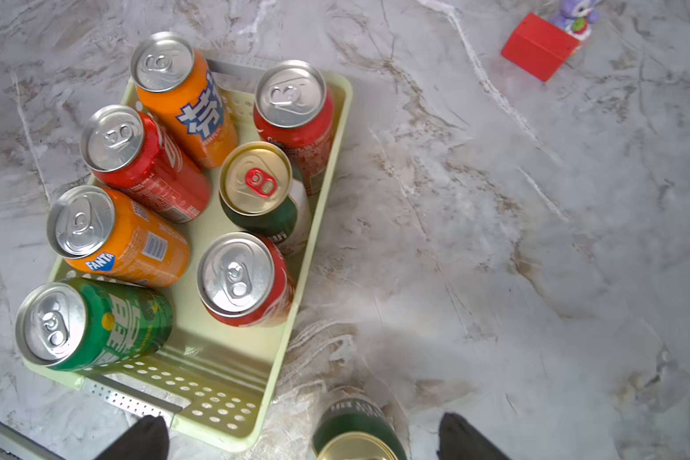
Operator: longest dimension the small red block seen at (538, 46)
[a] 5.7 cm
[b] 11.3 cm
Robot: a
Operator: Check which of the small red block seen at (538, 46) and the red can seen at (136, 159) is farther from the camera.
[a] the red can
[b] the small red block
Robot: b
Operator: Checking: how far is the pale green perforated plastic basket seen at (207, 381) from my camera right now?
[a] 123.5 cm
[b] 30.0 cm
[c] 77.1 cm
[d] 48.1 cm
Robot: b
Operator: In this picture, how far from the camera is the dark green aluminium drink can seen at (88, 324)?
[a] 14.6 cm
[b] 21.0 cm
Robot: b
